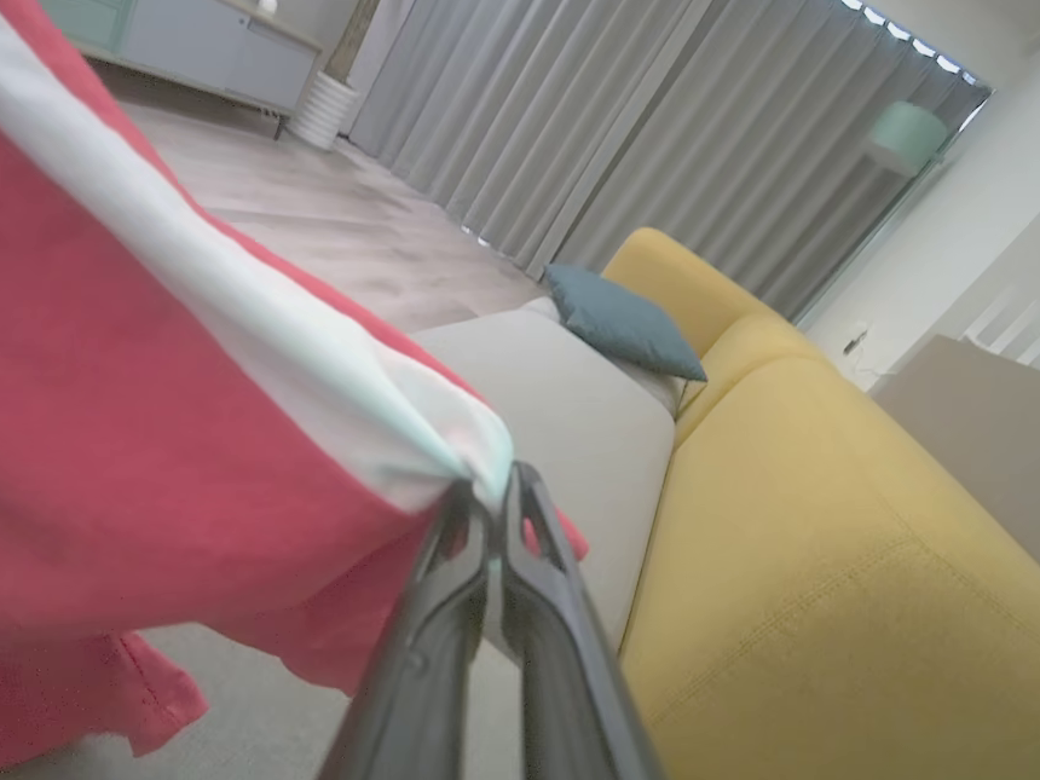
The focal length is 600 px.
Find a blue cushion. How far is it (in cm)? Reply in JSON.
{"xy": [620, 322], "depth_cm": 174.7}
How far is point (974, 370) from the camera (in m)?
1.221
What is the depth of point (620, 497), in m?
0.995
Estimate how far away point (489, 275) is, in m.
3.289
